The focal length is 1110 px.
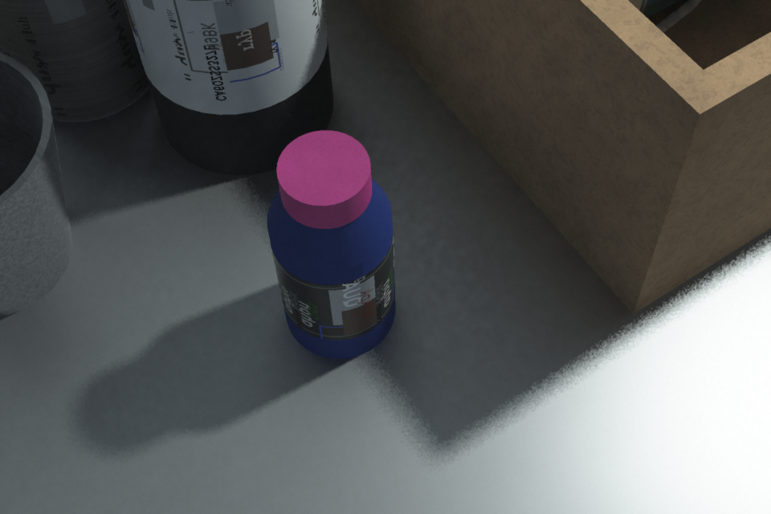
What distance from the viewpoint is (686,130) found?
0.34 meters

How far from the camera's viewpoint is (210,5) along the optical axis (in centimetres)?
38.5

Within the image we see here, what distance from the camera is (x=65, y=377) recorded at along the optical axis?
0.42 m

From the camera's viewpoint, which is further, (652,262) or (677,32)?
(677,32)

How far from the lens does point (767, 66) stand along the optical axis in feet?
1.10

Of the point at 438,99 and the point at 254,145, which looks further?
the point at 438,99

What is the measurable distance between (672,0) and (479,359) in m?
0.18

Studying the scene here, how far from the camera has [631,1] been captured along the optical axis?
0.46m

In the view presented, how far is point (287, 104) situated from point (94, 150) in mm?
95

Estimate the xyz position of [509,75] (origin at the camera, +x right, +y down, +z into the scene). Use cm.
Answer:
(4.7, -6.8, 42.1)

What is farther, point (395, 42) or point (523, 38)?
point (395, 42)

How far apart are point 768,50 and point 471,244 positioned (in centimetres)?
14.7

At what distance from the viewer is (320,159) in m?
0.36

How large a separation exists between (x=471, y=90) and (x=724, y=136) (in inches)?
5.18

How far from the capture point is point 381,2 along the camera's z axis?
0.49 meters

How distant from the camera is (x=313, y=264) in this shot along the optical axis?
367mm

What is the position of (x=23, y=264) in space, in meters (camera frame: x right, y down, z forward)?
(-0.133, 0.003, 0.410)
